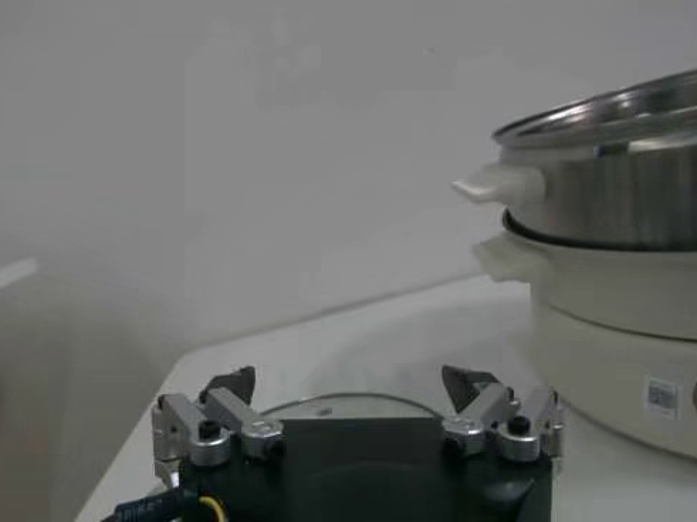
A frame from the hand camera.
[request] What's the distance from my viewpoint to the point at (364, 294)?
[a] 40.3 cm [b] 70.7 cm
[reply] b
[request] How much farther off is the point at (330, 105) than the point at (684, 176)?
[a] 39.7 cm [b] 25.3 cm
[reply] a
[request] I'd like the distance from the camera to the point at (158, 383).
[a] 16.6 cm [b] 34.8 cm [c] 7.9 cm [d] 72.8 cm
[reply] d
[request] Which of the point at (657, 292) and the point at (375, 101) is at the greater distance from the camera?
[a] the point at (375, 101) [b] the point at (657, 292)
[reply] a
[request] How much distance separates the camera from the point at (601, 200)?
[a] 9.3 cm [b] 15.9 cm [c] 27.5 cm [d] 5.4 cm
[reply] c
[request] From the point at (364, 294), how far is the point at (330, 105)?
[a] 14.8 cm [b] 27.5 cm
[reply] b
